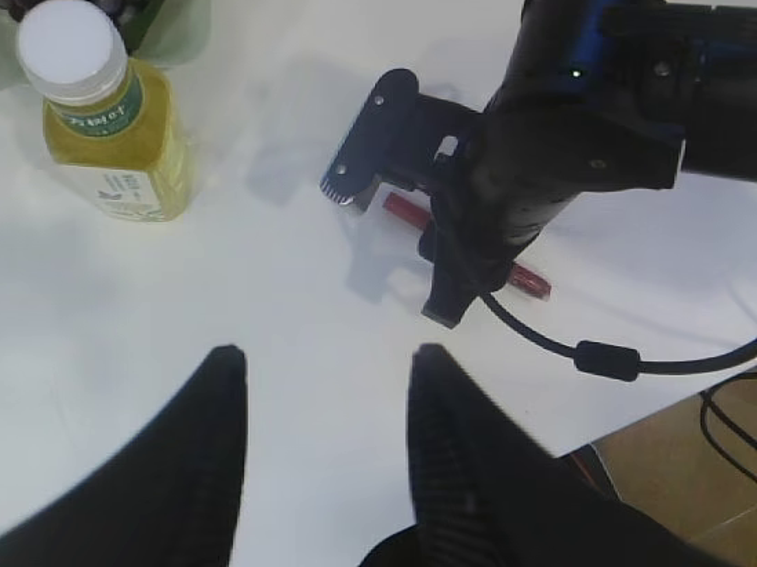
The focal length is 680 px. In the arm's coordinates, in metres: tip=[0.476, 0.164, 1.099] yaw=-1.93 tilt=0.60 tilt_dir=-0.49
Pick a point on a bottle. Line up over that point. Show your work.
Bottle: at (112, 131)
Going straight down, the gripper lands at: (276, 372)
Offset right in the image ≈ -0.085 m
Offset up in the image ≈ 0.111 m
Image right, in the arm's axes = (cos(yaw), sin(yaw)) = (cos(-1.93), sin(-1.93)) = (-0.352, -0.936)
Image up, in the arm's axes = (-sin(yaw), cos(yaw)) = (0.936, -0.352)
Move = offset right * image right + offset up * image up = -0.085 * (-0.352, -0.936) + 0.111 * (0.936, -0.352) = (0.134, 0.040) m
Goal = tip + move = (0.476, 0.164) + (0.134, 0.040) = (0.610, 0.204) m
Distance to move = sqrt(0.134^2 + 0.040^2) = 0.140 m
Lined up already (within 0.02 m)? 0.140 >= 0.02, so no
